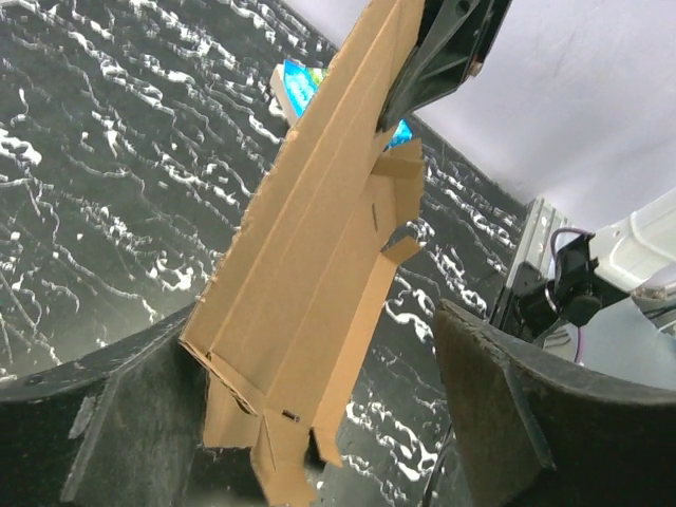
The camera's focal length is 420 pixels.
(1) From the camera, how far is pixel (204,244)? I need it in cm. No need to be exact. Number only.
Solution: 43
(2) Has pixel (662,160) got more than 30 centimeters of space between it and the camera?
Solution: yes
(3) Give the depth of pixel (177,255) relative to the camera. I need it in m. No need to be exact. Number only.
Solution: 0.42
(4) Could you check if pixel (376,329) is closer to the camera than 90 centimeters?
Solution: yes
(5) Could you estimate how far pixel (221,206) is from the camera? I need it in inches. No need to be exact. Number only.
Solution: 18
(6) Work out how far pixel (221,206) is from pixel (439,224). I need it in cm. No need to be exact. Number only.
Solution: 33
